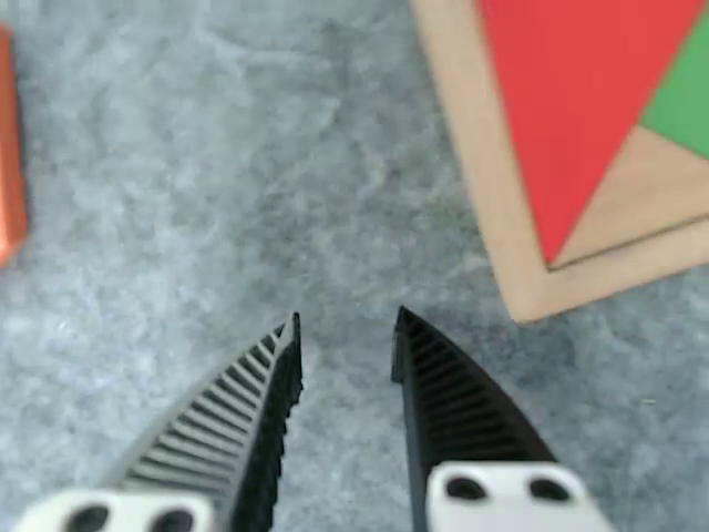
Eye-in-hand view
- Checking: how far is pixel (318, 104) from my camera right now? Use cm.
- around 12.1 centimetres
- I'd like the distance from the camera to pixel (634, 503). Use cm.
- around 14.4 centimetres
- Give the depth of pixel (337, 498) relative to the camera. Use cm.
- around 14.7 centimetres
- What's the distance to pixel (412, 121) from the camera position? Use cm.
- around 12.1 centimetres
